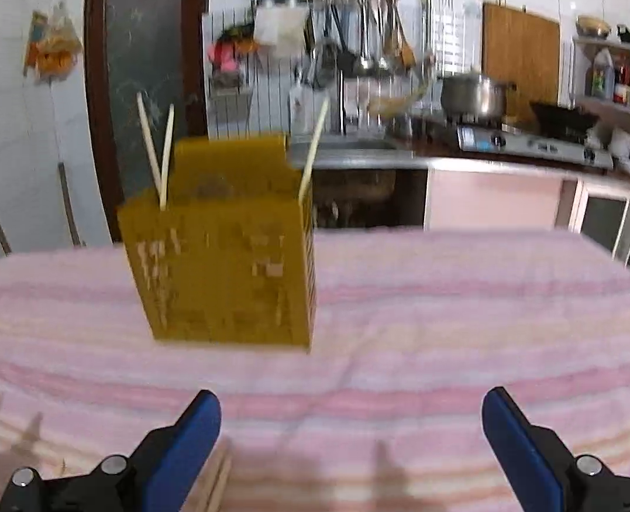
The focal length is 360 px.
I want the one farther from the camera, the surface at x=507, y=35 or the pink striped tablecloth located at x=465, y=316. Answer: The surface at x=507, y=35, I'd say.
